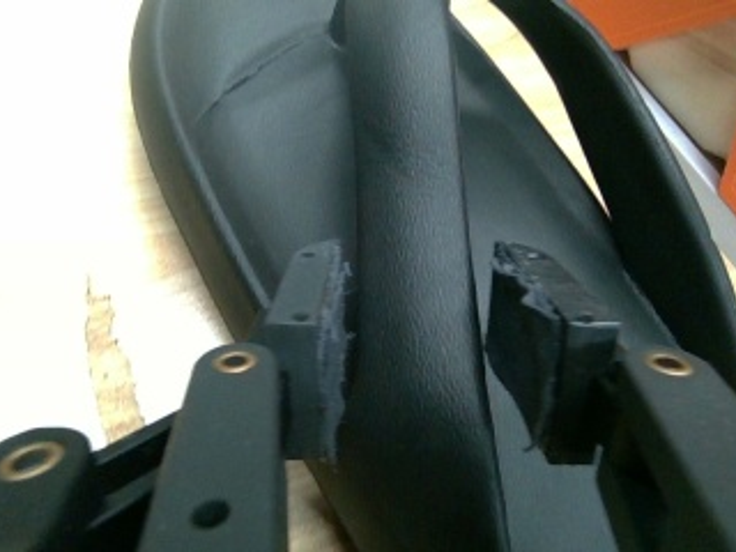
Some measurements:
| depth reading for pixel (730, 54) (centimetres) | 16.6 |
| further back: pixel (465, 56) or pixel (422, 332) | pixel (465, 56) |
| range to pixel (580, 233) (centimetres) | 17.2 |
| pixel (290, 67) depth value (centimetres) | 16.8 |
